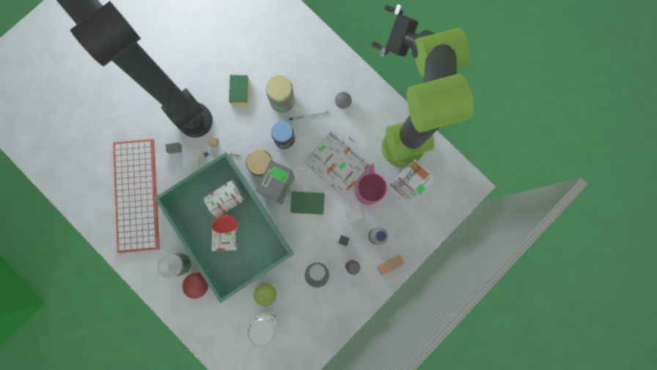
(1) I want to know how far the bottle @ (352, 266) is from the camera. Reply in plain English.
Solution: Maybe 133 cm.
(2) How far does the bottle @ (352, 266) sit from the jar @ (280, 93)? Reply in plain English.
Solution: Around 56 cm.
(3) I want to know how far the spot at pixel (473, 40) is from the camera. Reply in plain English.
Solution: Depth: 232 cm.
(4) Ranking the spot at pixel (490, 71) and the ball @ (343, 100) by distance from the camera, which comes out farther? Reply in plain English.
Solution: Looks like the spot at pixel (490, 71).
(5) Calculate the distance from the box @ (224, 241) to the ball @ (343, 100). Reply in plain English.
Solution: The distance is about 58 cm.
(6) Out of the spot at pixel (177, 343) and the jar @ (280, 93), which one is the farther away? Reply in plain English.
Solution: The spot at pixel (177, 343), it's more distant.
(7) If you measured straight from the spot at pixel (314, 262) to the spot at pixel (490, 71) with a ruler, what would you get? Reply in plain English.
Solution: Estimated: 152 cm.
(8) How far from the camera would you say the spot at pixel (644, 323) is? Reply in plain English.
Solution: Maybe 216 cm.
